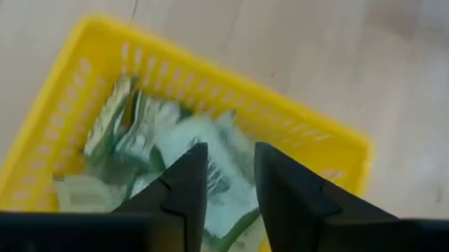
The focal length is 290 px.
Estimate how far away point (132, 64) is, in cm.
14.8
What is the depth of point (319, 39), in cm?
21.1
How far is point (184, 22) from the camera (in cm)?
19.1
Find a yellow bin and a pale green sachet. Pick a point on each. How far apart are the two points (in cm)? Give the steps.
Yellow bin: pixel (107, 50), depth: about 14.0 cm
Pale green sachet: pixel (86, 195), depth: about 14.5 cm
Difference across the image: about 7.3 cm
Depth difference = 14.5 - 14.0 = 0.5 cm
Distance = sqrt(difference across the image^2 + depth difference^2) = sqrt(7.3^2 + 0.5^2) = 7.3 cm
